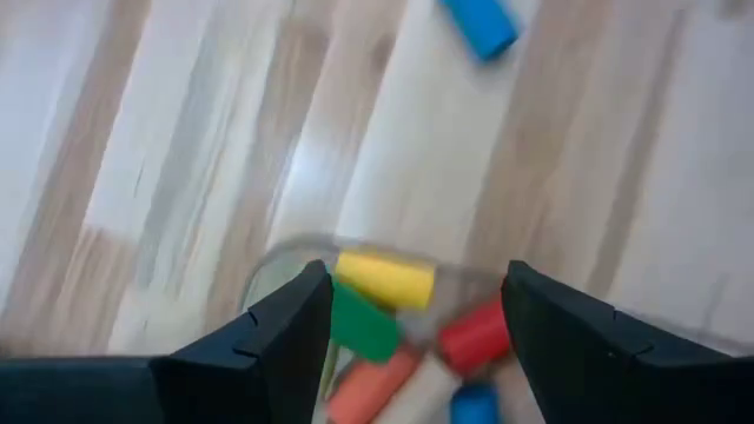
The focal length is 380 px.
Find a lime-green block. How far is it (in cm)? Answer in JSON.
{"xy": [365, 330], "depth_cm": 22.6}
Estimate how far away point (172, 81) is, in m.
0.268
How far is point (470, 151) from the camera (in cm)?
26.2
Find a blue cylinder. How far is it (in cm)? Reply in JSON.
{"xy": [469, 401], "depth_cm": 24.0}
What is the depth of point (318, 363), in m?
0.090
